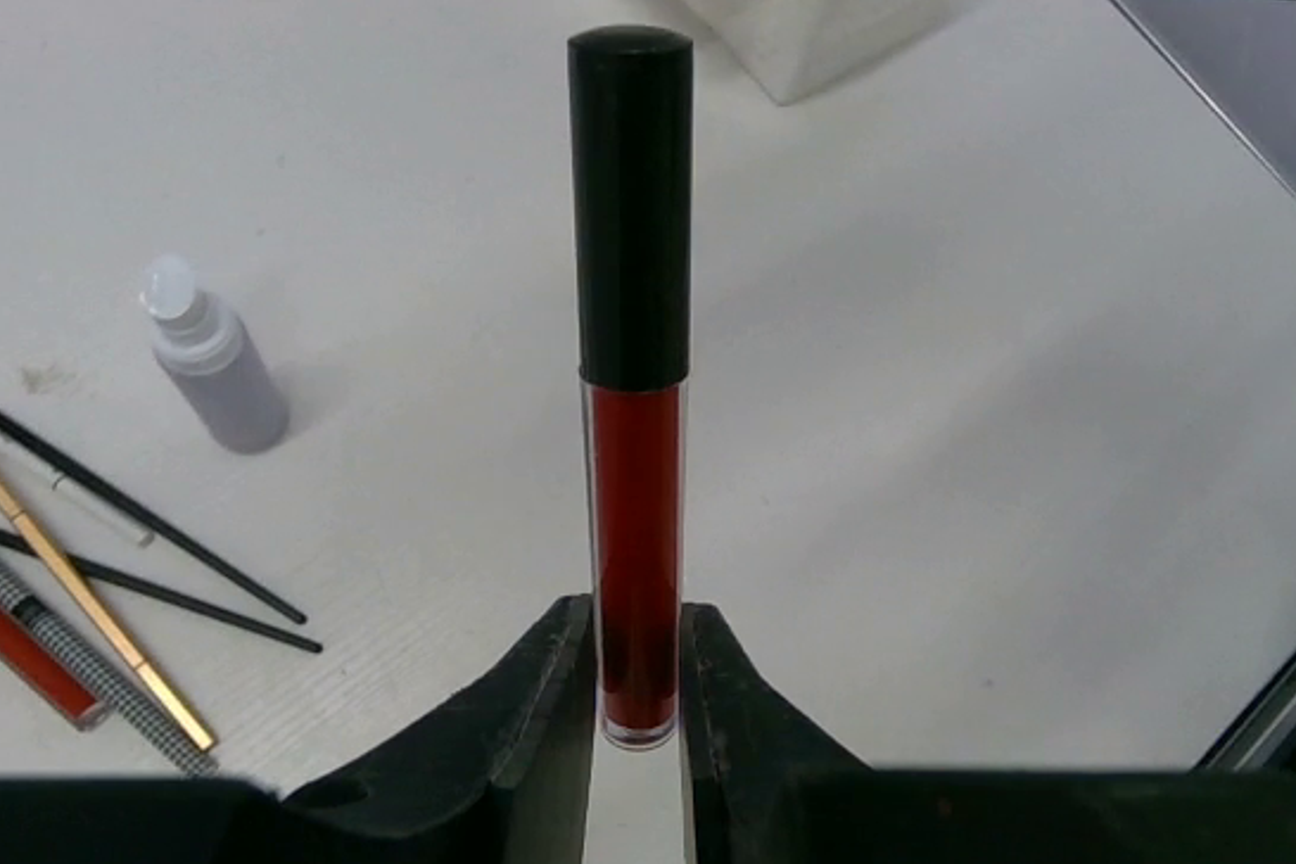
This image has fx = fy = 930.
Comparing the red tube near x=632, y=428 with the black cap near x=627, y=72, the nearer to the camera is the black cap.
